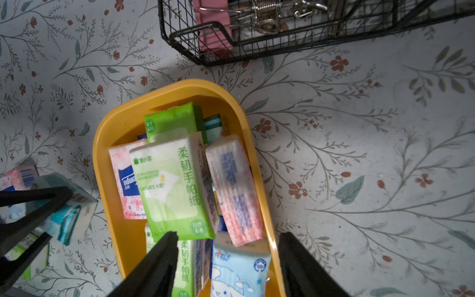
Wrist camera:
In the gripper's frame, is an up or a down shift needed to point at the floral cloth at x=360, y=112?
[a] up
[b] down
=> [a]
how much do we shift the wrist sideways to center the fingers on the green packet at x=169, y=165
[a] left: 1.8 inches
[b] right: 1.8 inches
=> [a]
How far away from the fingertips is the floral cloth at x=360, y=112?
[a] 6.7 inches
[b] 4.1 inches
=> [a]
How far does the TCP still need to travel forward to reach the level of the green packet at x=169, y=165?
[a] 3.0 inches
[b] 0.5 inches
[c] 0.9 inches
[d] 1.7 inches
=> [d]
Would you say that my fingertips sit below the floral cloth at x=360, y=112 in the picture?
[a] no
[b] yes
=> [b]
